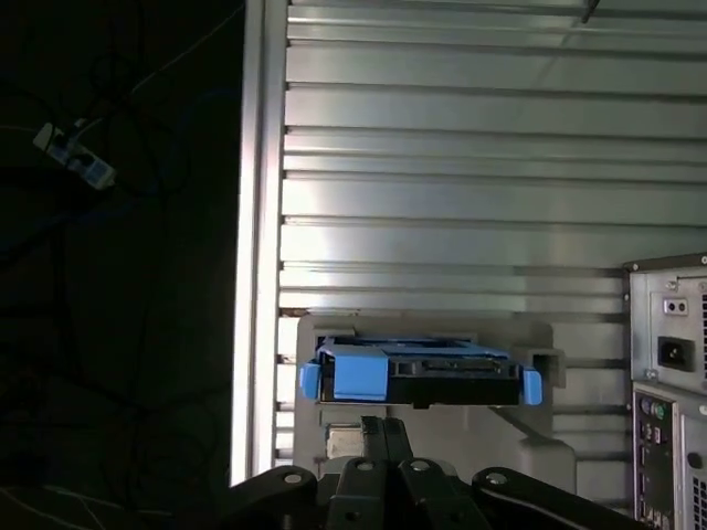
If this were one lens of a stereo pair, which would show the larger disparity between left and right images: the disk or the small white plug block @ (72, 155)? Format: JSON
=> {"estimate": "the disk"}
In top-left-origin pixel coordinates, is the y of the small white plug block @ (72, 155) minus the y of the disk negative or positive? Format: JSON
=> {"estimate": "negative"}
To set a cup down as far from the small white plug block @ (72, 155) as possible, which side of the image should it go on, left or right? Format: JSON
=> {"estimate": "right"}
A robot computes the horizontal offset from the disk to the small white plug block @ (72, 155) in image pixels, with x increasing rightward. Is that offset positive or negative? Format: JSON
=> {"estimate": "negative"}
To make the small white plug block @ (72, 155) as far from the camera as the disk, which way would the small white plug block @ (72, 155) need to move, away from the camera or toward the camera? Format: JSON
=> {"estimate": "toward the camera"}
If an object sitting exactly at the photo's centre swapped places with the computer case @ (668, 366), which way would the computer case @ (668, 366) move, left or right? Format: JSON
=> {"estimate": "left"}
